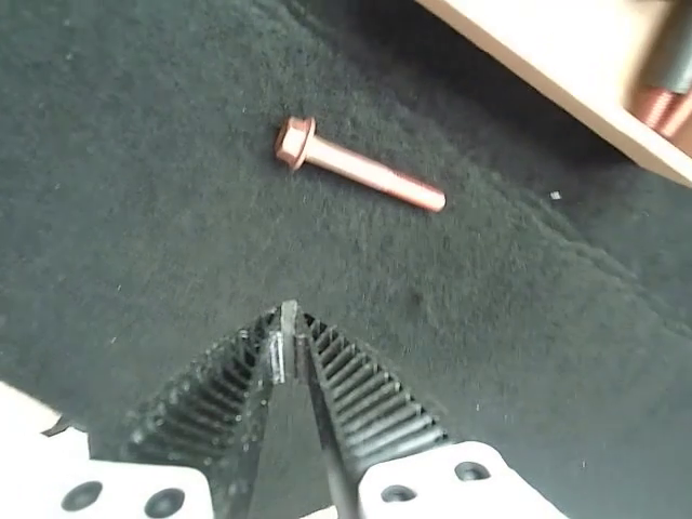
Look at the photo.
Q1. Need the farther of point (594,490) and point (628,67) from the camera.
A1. Between point (628,67) and point (594,490), the one that lies farther from the camera is point (594,490).

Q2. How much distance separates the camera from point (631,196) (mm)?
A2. The distance from the camera to point (631,196) comes out to 205 mm.

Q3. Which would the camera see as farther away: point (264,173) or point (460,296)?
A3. Out of point (264,173) and point (460,296), the one further from the camera is point (460,296).

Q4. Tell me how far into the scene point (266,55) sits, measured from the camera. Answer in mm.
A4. Point (266,55) is at a depth of 172 mm.

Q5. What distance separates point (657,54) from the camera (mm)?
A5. From the lens, point (657,54) is about 179 mm away.

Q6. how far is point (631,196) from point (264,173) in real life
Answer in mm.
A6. The Euclidean distance from point (264,173) to point (631,196) measures 151 mm.

